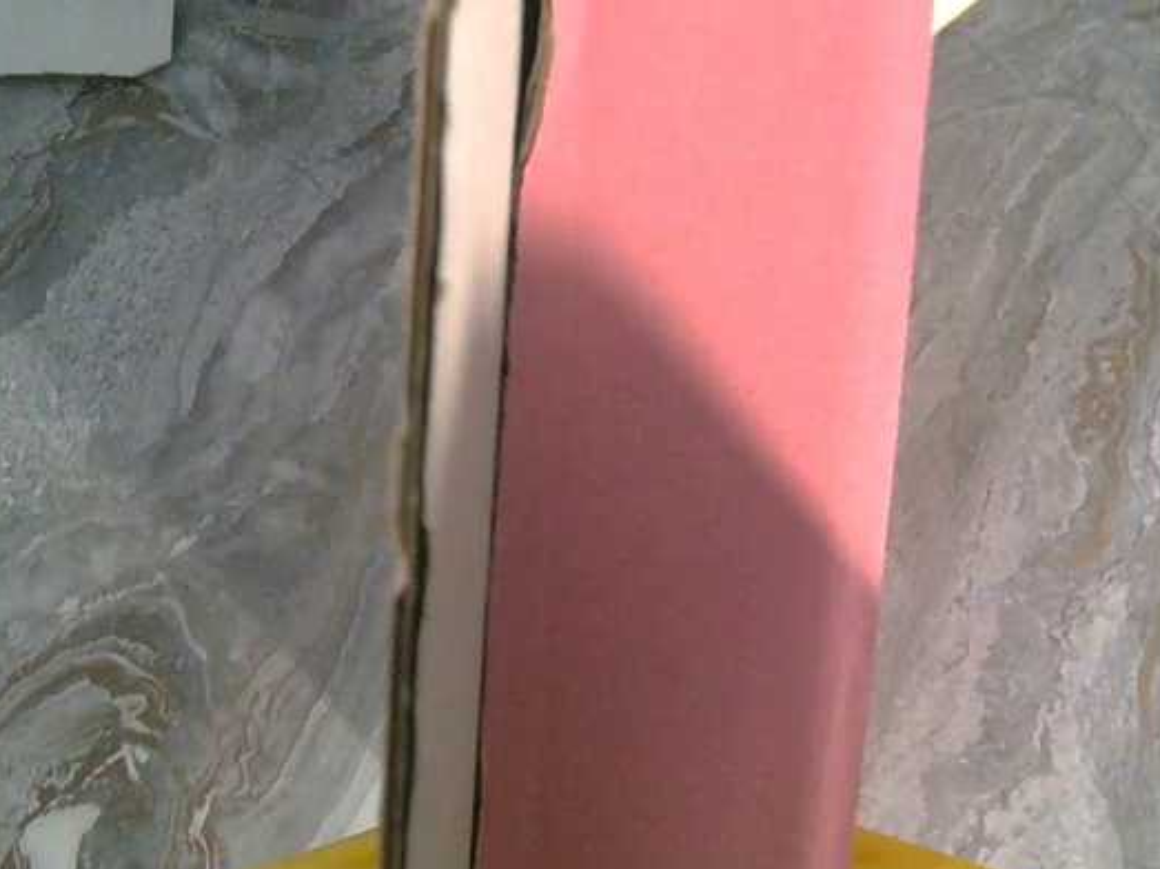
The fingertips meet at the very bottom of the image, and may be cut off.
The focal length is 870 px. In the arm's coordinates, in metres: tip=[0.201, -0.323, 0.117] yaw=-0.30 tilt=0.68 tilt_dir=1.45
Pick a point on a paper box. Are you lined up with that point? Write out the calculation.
Paper box: at (646, 486)
Spot straight below the gripper: (602, 860)
Error right in the picture ≈ 0.010 m
Error up in the picture ≈ 0.029 m
Picture right, in the arm's axes = (cos(yaw), sin(yaw)) = (cos(-0.30), sin(-0.30)) = (0.955, -0.296)
Picture up, in the arm's axes = (-sin(yaw), cos(yaw)) = (0.296, 0.955)
Move = error right × picture right + error up × picture up = 0.010 × (0.955, -0.296) + 0.029 × (0.296, 0.955) = (0.018, 0.025) m
New position = tip + move = (0.201, -0.323) + (0.018, 0.025) = (0.219, -0.298) m
Length of the move = √(0.018² + 0.025²) = 0.031 m
Lined up (within 0.02 m)? 0.031 ≥ 0.02, so no
